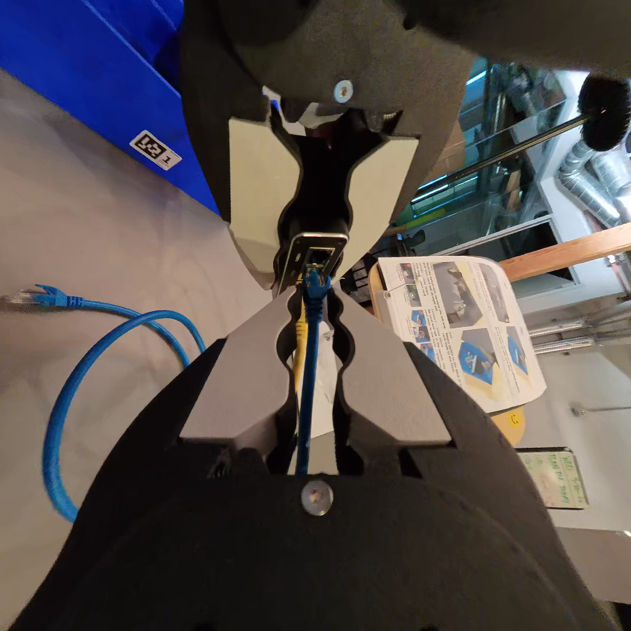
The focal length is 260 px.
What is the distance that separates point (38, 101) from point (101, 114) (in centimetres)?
4.3

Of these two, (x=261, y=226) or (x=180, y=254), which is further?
(x=180, y=254)

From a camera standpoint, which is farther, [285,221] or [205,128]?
[285,221]

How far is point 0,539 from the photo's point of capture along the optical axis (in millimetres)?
150

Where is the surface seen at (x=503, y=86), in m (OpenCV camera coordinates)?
(3.083, -3.751, 4.338)

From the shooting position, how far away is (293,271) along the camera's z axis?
140 millimetres

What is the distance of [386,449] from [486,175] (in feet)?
19.348

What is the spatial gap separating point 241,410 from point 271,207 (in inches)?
3.33

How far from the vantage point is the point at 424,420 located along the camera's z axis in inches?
2.68

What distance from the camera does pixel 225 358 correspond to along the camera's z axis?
0.086 m

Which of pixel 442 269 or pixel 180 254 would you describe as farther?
pixel 442 269

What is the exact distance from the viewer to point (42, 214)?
0.207 m

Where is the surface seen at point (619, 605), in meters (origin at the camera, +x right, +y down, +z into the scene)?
(4.911, 4.693, 4.279)

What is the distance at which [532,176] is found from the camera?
151.61 inches

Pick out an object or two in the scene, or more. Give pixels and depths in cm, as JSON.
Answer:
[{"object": "blue bin", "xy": [85, 68], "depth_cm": 20.9}]

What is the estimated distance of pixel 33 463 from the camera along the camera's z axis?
169 millimetres

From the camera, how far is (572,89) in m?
2.400

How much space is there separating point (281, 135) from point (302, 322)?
0.295 ft
